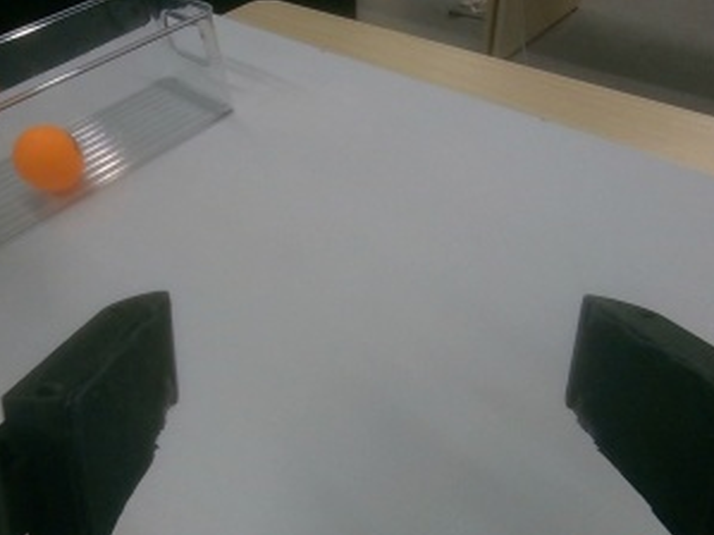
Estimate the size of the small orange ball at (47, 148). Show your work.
Actual span: about 4.2 cm
Edge pixels: (47, 125), (47, 192)
Span in the image = 192 - 125 = 67 px
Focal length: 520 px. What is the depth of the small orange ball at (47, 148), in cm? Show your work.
Depth = focal length * actual span / span in the image = 520 * 4.2 / 67 = 32.6 cm
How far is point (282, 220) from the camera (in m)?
0.301
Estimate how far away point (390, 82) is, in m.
0.393
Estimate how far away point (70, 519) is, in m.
0.065
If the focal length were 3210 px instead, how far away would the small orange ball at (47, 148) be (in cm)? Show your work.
Depth = focal length * actual span / span in the image = 3210 * 4.2 / 67 = 201.2 cm
